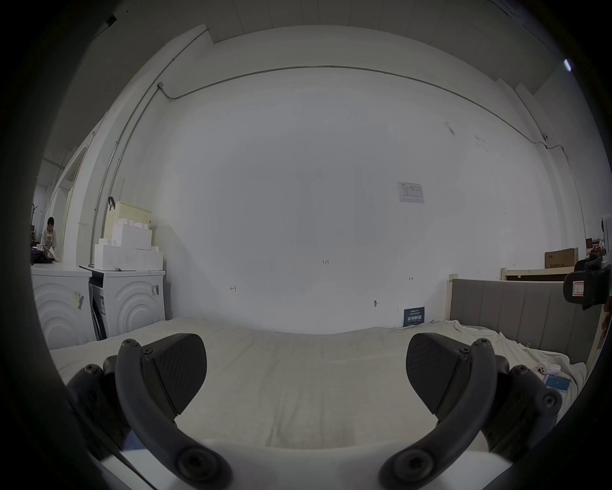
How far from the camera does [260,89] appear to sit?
139.7 cm

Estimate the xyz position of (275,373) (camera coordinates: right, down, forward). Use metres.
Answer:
(-0.120, 0.492, 0.577)

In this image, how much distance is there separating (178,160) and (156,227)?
0.69 meters

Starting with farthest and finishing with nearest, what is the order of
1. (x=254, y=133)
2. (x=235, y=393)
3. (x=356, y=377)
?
(x=254, y=133), (x=356, y=377), (x=235, y=393)

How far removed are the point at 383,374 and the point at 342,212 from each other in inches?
38.74

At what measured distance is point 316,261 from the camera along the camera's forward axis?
117.7 cm

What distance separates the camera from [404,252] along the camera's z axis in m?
1.15

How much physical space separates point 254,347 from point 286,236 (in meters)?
0.72

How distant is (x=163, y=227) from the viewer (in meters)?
1.28

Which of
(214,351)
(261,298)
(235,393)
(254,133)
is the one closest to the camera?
(235,393)

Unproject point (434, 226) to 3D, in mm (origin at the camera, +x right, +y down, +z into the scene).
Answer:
(975, -147, 1154)

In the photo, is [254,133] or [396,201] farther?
[254,133]

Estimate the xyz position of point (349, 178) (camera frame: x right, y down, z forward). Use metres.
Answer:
(0.309, -0.488, 1.228)

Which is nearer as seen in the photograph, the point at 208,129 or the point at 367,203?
the point at 367,203

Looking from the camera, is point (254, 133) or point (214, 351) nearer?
point (214, 351)

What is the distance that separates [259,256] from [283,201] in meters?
0.42

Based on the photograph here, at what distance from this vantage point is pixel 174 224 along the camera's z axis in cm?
128.0

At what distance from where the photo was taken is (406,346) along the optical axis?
0.72 m

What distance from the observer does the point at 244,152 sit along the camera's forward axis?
1302mm

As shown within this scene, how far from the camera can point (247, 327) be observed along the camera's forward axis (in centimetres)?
114.4

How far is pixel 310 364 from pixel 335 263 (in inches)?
26.14

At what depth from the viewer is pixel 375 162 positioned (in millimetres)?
1233

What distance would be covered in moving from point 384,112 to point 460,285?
158.8cm
